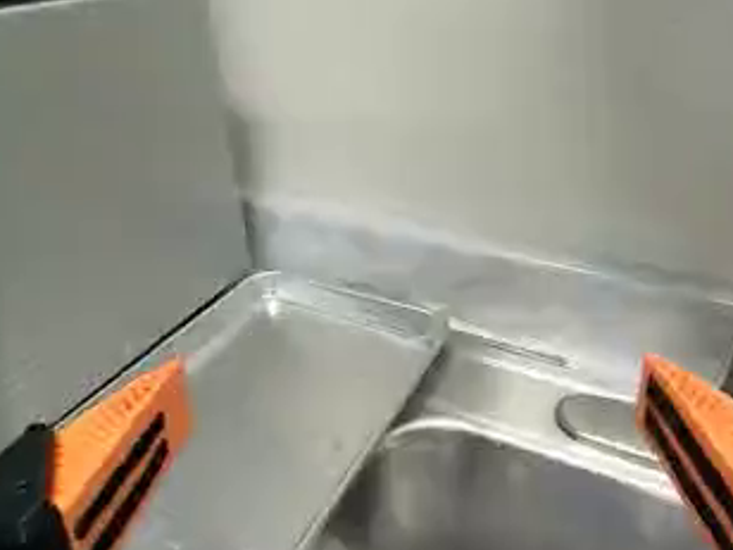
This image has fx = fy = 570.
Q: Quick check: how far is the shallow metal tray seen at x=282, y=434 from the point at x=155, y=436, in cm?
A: 32.0 centimetres
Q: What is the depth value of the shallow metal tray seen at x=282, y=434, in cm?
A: 47.3 centimetres
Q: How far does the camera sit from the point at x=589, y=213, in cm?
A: 48.9 centimetres
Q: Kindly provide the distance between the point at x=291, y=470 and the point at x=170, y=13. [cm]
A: 37.3 centimetres
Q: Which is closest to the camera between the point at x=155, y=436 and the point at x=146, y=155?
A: The point at x=155, y=436
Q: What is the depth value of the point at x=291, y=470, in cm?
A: 44.2 centimetres
